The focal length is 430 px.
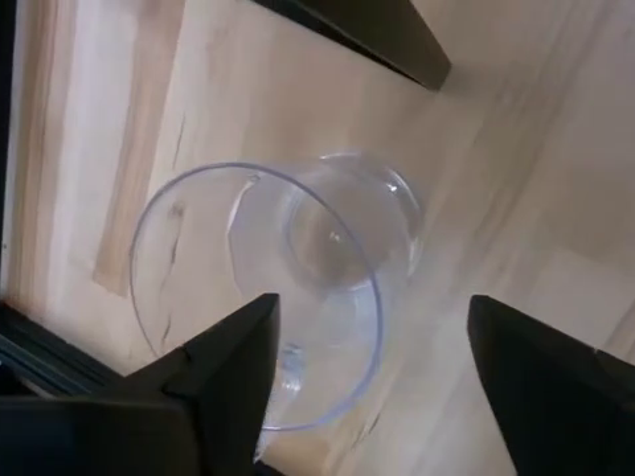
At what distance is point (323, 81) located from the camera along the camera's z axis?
0.17m

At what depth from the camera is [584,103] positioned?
0.14 meters

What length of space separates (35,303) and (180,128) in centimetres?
16.2

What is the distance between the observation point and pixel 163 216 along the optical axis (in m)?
0.22

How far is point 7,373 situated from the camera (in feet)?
0.91

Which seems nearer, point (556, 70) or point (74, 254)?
point (556, 70)

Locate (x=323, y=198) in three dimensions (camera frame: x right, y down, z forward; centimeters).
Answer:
(0.3, -1.6, 17.5)

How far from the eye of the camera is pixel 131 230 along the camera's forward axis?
23.2cm

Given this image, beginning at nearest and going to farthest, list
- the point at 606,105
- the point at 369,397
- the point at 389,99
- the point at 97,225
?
the point at 606,105 < the point at 389,99 < the point at 369,397 < the point at 97,225

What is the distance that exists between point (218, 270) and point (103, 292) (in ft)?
0.29

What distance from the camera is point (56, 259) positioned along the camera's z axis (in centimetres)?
25.9

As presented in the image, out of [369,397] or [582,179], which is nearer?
[582,179]

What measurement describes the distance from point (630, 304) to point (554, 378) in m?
0.11

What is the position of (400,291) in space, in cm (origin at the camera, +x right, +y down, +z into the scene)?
(3.6, 2.3, 18.4)

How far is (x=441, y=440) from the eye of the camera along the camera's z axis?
0.20 m

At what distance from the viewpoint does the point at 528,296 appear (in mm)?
166

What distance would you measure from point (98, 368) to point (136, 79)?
0.17 meters

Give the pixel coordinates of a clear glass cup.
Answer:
(286, 295)
